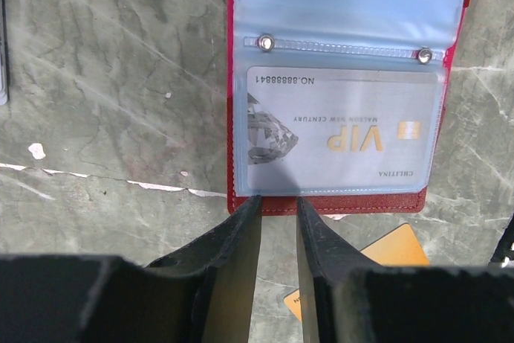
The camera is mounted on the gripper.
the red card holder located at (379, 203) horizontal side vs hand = right
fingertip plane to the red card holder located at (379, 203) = 1 cm
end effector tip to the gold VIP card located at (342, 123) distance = 5 cm
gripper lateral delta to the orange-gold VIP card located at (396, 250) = right 7 cm
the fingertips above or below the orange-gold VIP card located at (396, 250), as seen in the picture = above
